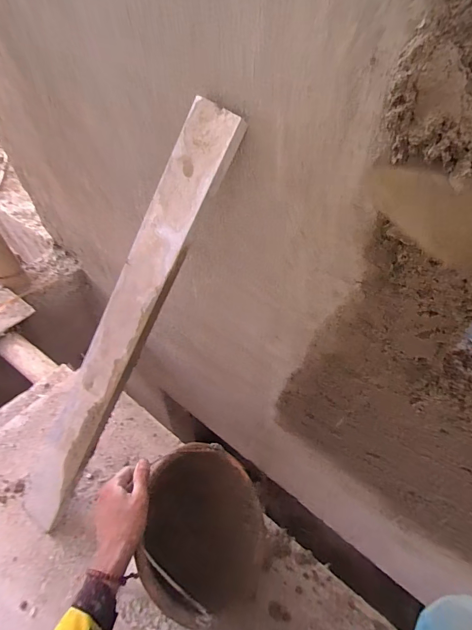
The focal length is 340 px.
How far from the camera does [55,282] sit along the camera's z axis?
1.226 metres

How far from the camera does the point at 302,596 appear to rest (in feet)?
2.219

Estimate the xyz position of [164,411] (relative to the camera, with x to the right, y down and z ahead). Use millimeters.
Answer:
(-347, 462, 1734)

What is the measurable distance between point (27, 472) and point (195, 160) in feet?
2.458

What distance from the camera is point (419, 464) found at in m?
0.673

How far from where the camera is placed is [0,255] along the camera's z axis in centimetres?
109.6

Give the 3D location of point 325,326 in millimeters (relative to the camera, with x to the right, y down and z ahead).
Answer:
(158, 15, 587)

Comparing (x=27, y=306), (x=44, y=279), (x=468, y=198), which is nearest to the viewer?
(x=468, y=198)

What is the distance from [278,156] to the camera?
42.9 centimetres

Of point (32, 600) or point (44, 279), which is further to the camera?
point (44, 279)

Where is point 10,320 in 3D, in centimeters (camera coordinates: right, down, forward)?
(-67.1, 0.7, 103.3)

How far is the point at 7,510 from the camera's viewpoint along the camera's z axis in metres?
0.744

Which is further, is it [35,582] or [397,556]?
[397,556]

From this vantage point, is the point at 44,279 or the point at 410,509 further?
the point at 44,279

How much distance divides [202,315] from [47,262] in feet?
2.498

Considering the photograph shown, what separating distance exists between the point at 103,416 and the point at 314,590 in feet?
1.668

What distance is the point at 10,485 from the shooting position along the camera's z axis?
768 mm

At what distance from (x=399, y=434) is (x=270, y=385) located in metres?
0.307

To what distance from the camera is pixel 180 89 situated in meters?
0.458

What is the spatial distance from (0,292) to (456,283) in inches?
50.16

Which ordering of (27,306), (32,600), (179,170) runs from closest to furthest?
(179,170) → (32,600) → (27,306)

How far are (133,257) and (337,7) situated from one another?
0.390 m

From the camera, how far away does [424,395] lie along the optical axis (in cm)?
54.6
